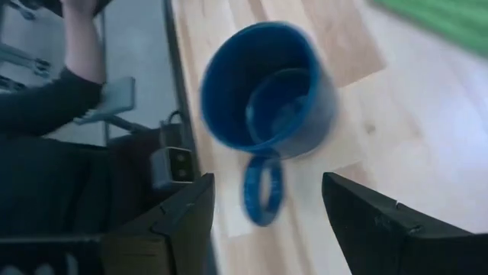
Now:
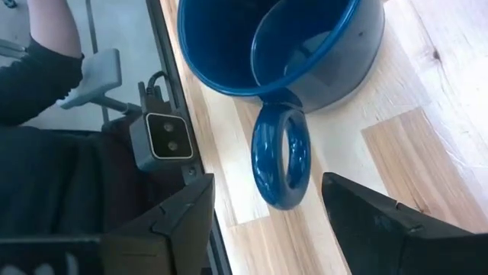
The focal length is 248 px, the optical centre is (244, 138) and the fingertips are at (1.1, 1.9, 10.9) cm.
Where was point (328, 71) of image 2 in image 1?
[300, 135]
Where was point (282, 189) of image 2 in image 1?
[262, 212]
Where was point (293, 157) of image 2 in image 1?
[272, 190]
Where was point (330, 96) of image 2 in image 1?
[300, 150]
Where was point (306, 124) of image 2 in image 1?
[282, 168]
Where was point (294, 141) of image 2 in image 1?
[273, 179]
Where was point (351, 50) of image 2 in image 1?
[315, 122]
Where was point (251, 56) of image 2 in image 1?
[246, 117]
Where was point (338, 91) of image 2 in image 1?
[305, 147]
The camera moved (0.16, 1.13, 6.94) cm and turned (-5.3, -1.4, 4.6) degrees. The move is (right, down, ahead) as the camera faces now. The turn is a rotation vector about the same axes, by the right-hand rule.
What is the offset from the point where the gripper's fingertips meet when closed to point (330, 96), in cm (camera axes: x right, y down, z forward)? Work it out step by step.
Same point in image 1: (300, 150)
Lens distortion: small
Corrected for the turn = (300, 150) rotated by (5.3, 1.4, -4.6) degrees = (306, 122)
Shift in y = 122 - 96 = 26 px
Pixels from centre = 122 - 138 = -16 px
Depth = (focal length * move down - pixels from centre * move ahead) / shift = (248 * 1.13 - (-16) * 6.94) / 26 = (280.24 - (-111.04)) / 26 = 391.28 / 26 = 15.0 cm
Right of the camera = (x - centre x) * depth / focal length = (330 - 244) * 15.0 / 248 = 5.2 cm
Down from the camera = (y - centre y) * depth / focal length = (96 - 138) * 15.0 / 248 = -2.5 cm
From the fingertips = (right, down, depth) - fingertips = (5.2, -2.5, 15.0) - (1.1, 1.9, 10.9) = (4.1, -4.4, 4.1) cm
Would the fingertips close on that exact spot? no
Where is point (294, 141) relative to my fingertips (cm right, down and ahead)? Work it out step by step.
Same point in image 1: (273, 179)
Lens distortion: small
Corrected for the turn = (273, 179) rotated by (5.3, 1.4, -4.6) degrees = (281, 153)
Shift in x = 281 - 294 = -13 px
Pixels from centre = 281 - 244 = 37 px
Depth = (focal length * move right - pixels from centre * move ahead) / shift = (248 * 0.16 - 37 * 6.94) / (-13) = (39.68 - 256.78) / (-13) = -217.1 / (-13) = 16.7 cm
Right of the camera = (x - centre x) * depth / focal length = (294 - 244) * 16.7 / 248 = 3.4 cm
Down from the camera = (y - centre y) * depth / focal length = (141 - 138) * 16.7 / 248 = 0.2 cm
From the fingertips = (right, down, depth) - fingertips = (3.4, 0.2, 16.7) - (1.1, 1.9, 10.9) = (2.3, -1.7, 5.8) cm
Would the fingertips close on that exact spot? no
